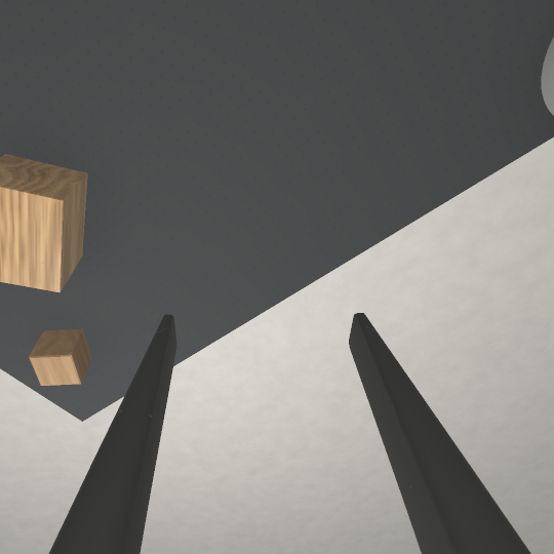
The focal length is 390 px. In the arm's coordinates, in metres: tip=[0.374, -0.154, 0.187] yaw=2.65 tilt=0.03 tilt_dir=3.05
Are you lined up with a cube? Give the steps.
Cube: pixel (61, 357)
Spot straight below the gripper: (242, 185)
Gap right in the picture ≈ -0.148 m
Gap up in the picture ≈ -0.129 m
Picture right, in the arm's axes = (cos(yaw), sin(yaw)) = (cos(2.65), sin(2.65)) = (-0.882, 0.472)
Picture up, in the arm's axes = (-sin(yaw), cos(yaw)) = (-0.472, -0.882)
Move = gap right · picture right + gap up · picture up = -0.148 · (-0.882, 0.472) + (-0.129) · (-0.472, -0.882) = (0.191, 0.044) m
New position = tip + move = (0.374, -0.154) + (0.191, 0.044) = (0.565, -0.110) m
Length of the move = √(0.191² + 0.044²) = 0.196 m
Lined up (within 0.02 m)? 0.196 ≥ 0.02, so no
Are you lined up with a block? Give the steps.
Block: pixel (26, 222)
Spot straight below the gripper: (242, 185)
Gap right in the picture ≈ -0.132 m
Gap up in the picture ≈ -0.003 m
Picture right, in the arm's axes = (cos(yaw), sin(yaw)) = (cos(2.65), sin(2.65)) = (-0.882, 0.472)
Picture up, in the arm's axes = (-sin(yaw), cos(yaw)) = (-0.472, -0.882)
Move = gap right · picture right + gap up · picture up = -0.132 · (-0.882, 0.472) + (-0.003) · (-0.472, -0.882) = (0.118, -0.060) m
New position = tip + move = (0.374, -0.154) + (0.118, -0.060) = (0.492, -0.214) m
Length of the move = √(0.118² + (-0.060)²) = 0.132 m
Lined up (within 0.02 m)? 0.132 ≥ 0.02, so no
